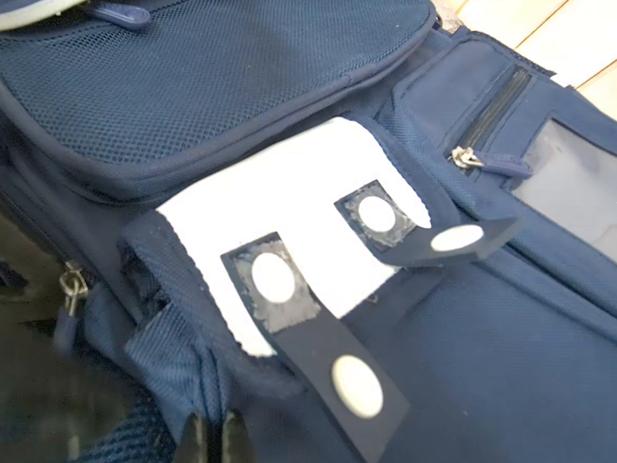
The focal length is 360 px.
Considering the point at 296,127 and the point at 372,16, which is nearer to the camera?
the point at 296,127

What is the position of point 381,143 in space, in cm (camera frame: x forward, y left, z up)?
(17.1, -2.9, 3.6)

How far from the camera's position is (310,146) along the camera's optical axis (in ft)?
0.496

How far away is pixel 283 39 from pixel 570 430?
7.43 inches

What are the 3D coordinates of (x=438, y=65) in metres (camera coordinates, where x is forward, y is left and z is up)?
(0.236, -0.071, 0.091)

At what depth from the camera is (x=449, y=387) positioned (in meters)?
0.152

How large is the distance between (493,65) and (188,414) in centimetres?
26.6

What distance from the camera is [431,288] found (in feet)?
0.531

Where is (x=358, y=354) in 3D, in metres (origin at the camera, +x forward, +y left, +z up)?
(0.105, -0.012, -0.031)

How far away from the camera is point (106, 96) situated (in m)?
0.113

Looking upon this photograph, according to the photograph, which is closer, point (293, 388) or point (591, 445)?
point (293, 388)

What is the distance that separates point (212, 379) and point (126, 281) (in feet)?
0.129

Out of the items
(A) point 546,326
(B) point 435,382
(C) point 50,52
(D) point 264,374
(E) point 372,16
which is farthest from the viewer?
(E) point 372,16

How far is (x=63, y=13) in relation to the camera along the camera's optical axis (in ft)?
0.407

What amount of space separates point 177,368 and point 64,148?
71 millimetres

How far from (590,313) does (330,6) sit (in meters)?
0.185

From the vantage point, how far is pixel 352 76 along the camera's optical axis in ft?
0.591

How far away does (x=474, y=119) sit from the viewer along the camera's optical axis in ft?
0.733

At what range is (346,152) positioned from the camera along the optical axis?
158mm

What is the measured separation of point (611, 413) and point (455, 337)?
0.061 metres

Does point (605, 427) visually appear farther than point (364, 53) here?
No

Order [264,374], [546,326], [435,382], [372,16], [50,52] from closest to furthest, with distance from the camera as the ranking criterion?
[264,374], [50,52], [435,382], [546,326], [372,16]

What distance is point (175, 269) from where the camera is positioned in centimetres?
8.8
